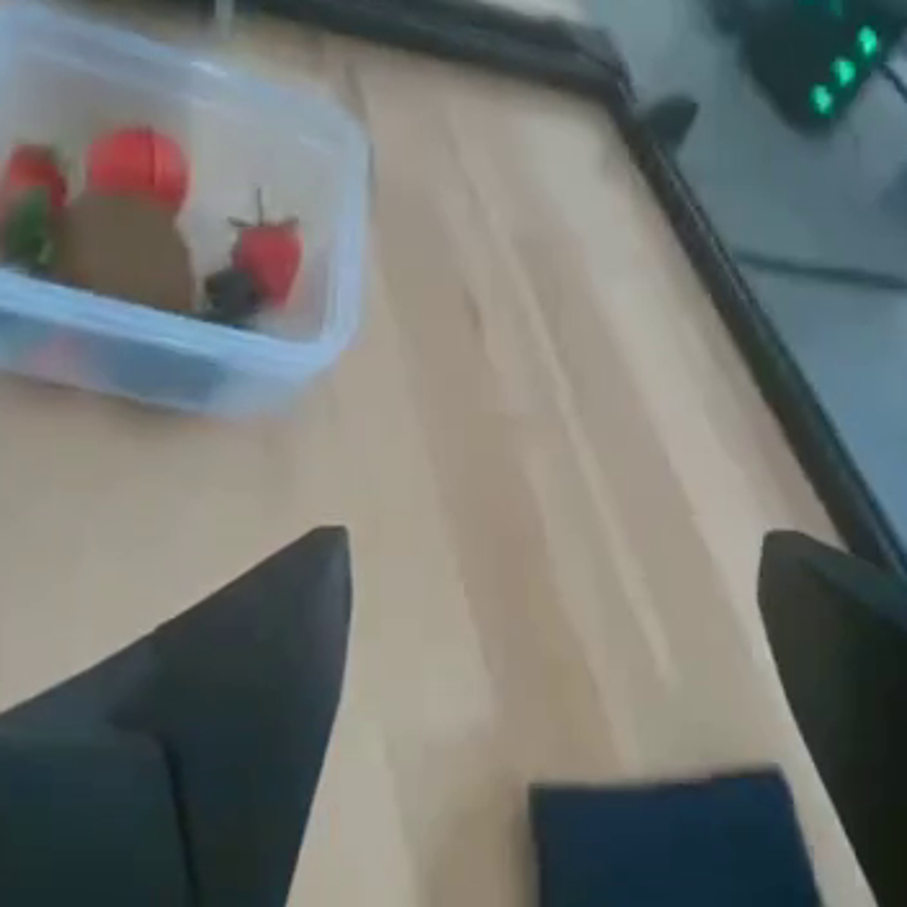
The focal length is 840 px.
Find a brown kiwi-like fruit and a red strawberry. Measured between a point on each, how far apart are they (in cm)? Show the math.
Brown kiwi-like fruit: at (122, 261), depth ≈ 35.3 cm
Red strawberry: at (266, 253), depth ≈ 38.8 cm
Gap across the image ≈ 5.4 cm
Depth gap = 38.8 - 35.3 = 3.5 cm
Total distance = sqrt(gap across the image^2 + depth gap^2) = sqrt(5.4^2 + 3.5^2) = 6.4 cm
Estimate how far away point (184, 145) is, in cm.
40.0
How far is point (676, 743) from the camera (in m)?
0.358
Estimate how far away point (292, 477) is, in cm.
35.5
